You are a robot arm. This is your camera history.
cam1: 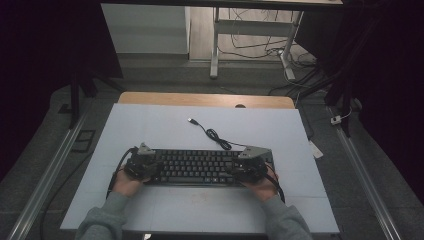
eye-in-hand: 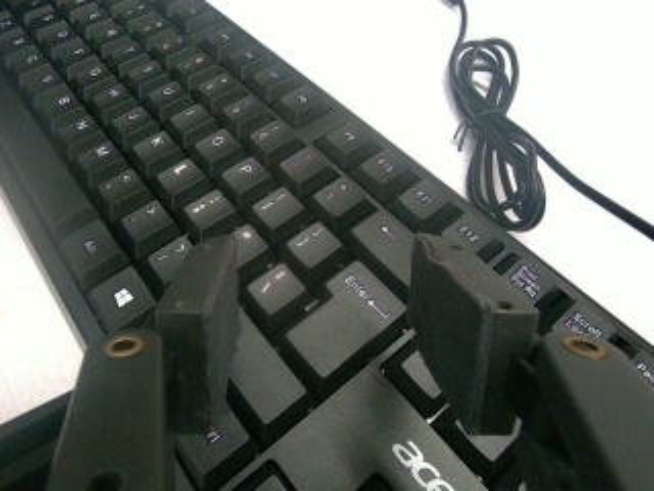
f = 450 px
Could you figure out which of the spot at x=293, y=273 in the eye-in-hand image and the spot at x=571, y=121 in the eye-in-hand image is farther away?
spot at x=571, y=121 in the eye-in-hand image
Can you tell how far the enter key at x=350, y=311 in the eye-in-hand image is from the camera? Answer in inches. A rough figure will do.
5
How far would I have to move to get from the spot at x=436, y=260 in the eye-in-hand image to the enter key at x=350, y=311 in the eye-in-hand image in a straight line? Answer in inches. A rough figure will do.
2
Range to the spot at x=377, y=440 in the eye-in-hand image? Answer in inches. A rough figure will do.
5
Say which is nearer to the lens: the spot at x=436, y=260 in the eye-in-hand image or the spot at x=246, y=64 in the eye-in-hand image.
spot at x=436, y=260 in the eye-in-hand image
